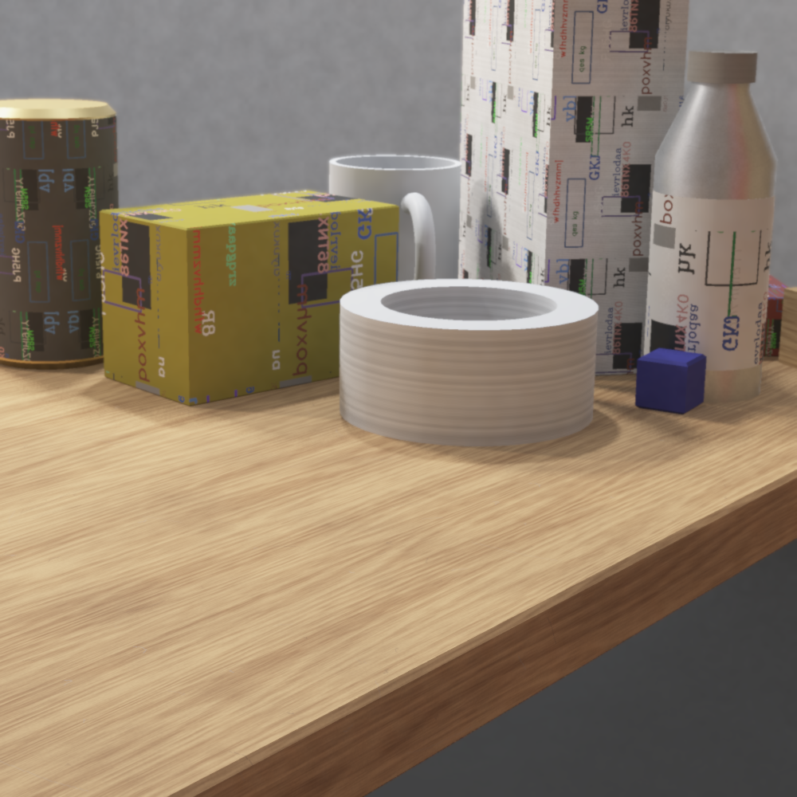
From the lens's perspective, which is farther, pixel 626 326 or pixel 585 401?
pixel 626 326

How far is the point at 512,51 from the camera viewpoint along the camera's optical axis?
78.9 cm

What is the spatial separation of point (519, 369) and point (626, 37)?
0.182 metres

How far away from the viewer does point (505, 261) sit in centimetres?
81.6

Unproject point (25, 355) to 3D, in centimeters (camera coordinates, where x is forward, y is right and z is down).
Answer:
(75.9, -17.5, -2.0)

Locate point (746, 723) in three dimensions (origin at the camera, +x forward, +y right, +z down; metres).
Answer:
(1.939, 0.418, 0.390)

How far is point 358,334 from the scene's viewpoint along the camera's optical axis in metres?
0.666

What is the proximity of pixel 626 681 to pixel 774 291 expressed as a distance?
4.254 ft

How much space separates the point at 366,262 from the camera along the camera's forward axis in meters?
0.756

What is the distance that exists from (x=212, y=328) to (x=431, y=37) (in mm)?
3774

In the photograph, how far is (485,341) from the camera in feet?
2.102

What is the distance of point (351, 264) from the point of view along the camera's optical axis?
750 mm

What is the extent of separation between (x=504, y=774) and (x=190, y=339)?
3.978ft

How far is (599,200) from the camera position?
74.8 centimetres

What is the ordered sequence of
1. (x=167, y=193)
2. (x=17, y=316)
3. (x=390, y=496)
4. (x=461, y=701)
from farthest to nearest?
1. (x=167, y=193)
2. (x=17, y=316)
3. (x=390, y=496)
4. (x=461, y=701)

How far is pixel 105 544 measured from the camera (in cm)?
53.3

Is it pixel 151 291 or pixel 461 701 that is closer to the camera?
pixel 461 701
